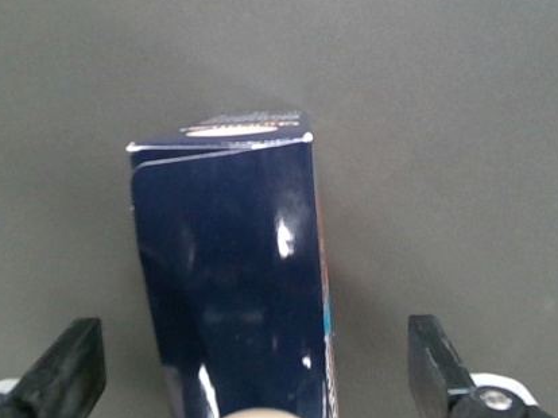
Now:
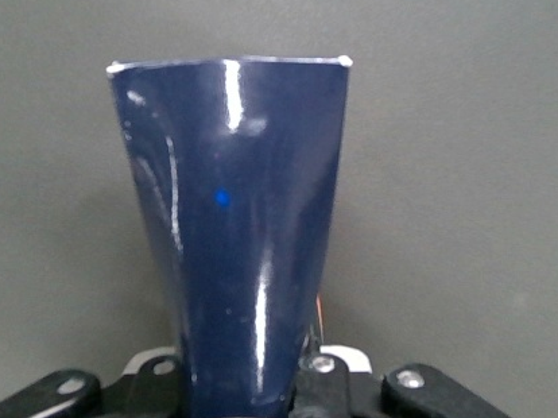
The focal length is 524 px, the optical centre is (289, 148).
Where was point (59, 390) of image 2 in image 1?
on the gripper
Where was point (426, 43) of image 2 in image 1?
[472, 66]
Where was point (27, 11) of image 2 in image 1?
[104, 29]
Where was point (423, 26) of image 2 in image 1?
[470, 50]
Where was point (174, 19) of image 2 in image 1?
[239, 39]
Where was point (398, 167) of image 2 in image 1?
[442, 181]
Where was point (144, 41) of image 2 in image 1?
[211, 58]
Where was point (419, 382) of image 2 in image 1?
on the gripper
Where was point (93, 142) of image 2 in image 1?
hidden
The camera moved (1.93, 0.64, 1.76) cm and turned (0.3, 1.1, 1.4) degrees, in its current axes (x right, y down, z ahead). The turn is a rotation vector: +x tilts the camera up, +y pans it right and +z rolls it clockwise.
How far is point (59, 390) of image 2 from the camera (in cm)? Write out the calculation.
In image 1: it moves with the camera, so can't triangulate
Depth ≈ 10.7 cm
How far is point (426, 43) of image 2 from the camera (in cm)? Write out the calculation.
In image 1: (472, 66)
Lens distortion: small
Corrected for the turn = (472, 66) rotated by (-0.3, -1.1, -1.4) degrees = (459, 65)
Shift in x = 459 - 426 = 33 px
Pixels from centre = 459 - 289 = 170 px
Depth = (focal length · move right - pixels from centre · move ahead) / shift = (524 · 1.93 - 170 · 1.76) / 33 = (1011.32 - 299.2) / 33 = 712.12 / 33 = 21.6 cm
